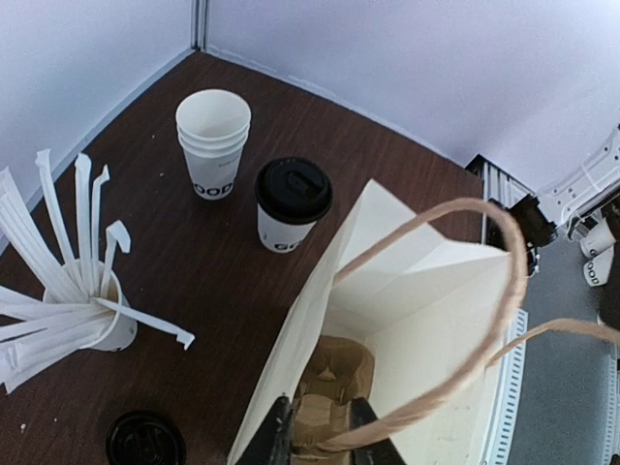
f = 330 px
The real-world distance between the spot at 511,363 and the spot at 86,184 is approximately 61.1 centimeters.
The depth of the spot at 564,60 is 41.9 centimeters.
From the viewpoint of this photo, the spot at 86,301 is 28.0 centimeters away.
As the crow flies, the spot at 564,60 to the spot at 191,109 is 63.5 centimeters.
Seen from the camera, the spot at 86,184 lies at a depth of 20.8 centimeters.
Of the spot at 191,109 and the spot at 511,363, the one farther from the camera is the spot at 511,363.
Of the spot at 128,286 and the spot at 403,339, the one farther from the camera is the spot at 128,286.
